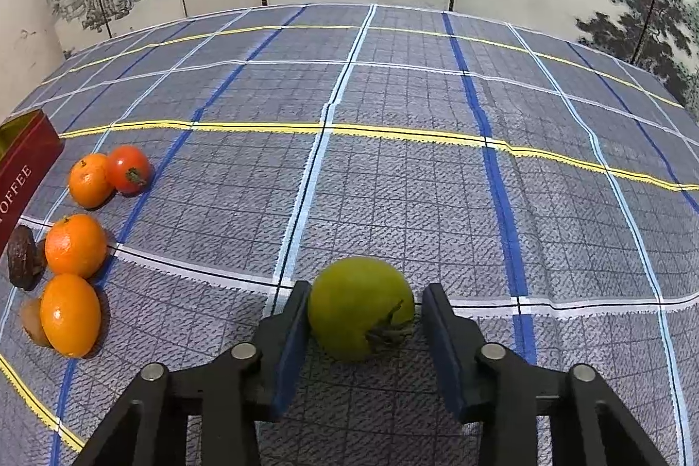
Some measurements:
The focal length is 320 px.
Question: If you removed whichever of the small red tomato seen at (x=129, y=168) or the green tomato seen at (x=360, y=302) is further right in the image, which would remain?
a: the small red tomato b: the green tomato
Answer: a

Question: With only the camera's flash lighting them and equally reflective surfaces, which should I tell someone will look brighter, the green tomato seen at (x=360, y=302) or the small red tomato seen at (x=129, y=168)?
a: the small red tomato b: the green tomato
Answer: b

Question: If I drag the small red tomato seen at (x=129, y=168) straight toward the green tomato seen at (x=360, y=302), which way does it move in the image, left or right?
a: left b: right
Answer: b

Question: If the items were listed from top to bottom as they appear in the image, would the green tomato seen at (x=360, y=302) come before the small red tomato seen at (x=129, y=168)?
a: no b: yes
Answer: a

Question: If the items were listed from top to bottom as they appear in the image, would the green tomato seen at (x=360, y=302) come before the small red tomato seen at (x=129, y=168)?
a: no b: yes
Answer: a

